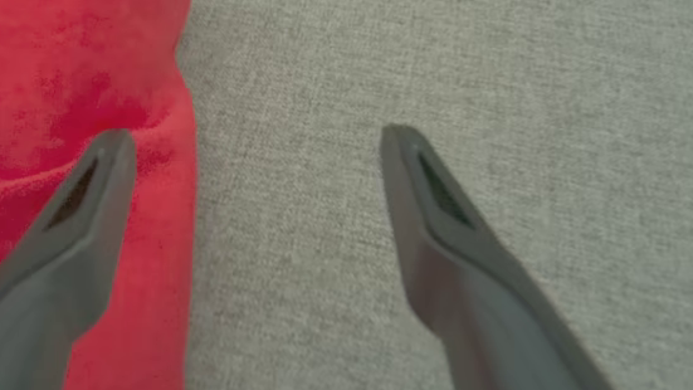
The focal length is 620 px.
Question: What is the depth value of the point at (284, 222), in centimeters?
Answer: ~15.1 cm

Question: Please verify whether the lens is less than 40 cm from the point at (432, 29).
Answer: Yes

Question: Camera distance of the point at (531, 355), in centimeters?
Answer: ~7.5 cm

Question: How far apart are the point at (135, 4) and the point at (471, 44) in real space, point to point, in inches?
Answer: ~4.0 in

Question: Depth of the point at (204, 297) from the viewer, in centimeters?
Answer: ~14.0 cm

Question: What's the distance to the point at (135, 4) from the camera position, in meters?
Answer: ~0.125 m

